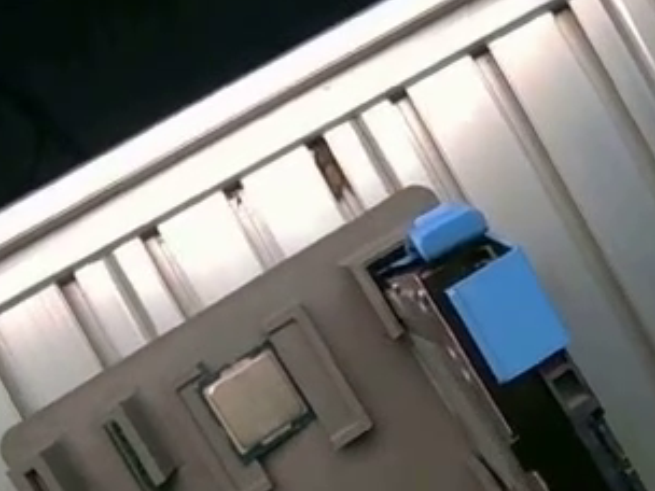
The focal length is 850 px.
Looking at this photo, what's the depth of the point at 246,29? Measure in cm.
Roughly 120 centimetres.
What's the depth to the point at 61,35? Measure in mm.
It's 1198 millimetres away.
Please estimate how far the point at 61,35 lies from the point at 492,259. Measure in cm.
That's roughly 111 centimetres.
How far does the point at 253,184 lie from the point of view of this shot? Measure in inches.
The point at 253,184 sits about 14 inches away.
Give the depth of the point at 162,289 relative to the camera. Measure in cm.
About 36 centimetres.
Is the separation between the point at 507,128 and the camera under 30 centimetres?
no
